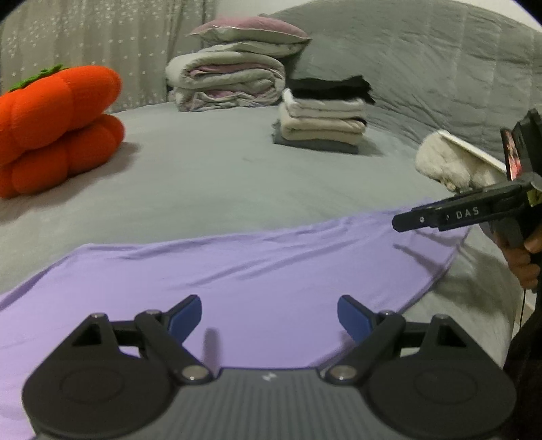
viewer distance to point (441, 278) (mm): 226
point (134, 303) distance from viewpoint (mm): 177
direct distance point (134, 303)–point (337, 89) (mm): 534
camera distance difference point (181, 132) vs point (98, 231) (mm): 388
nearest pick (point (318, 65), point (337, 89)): point (337, 89)
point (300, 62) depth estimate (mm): 1056
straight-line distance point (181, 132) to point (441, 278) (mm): 698
